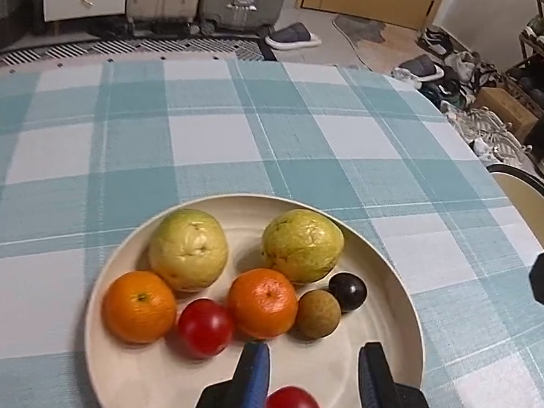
Now determine: the small brown fruit at pixel column 317, row 307 or the shallow cream plate, which is farther from the camera?
The small brown fruit
